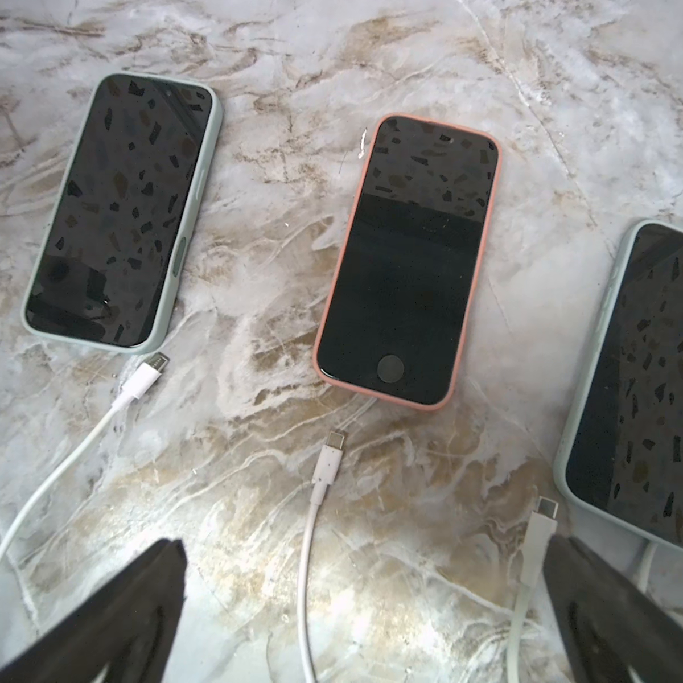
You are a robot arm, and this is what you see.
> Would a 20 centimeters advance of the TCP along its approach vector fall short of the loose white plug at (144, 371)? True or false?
False
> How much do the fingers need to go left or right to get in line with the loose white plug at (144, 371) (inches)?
4.7 left
